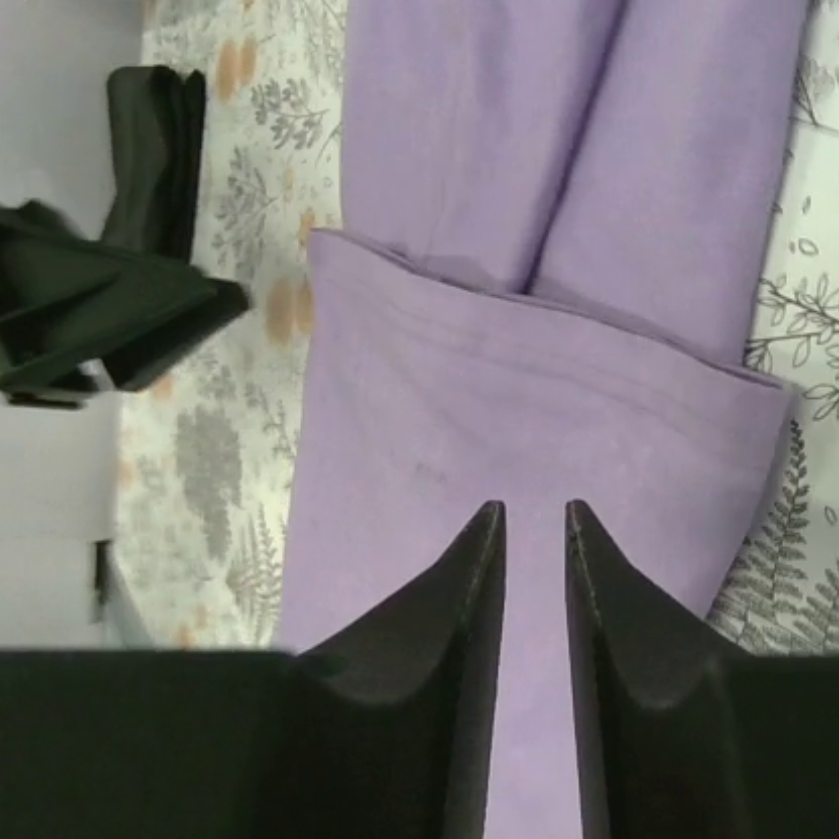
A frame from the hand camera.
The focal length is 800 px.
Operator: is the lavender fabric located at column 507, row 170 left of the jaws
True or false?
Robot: true
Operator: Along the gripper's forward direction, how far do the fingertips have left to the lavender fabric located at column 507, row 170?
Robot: 15 centimeters in the pointing direction.
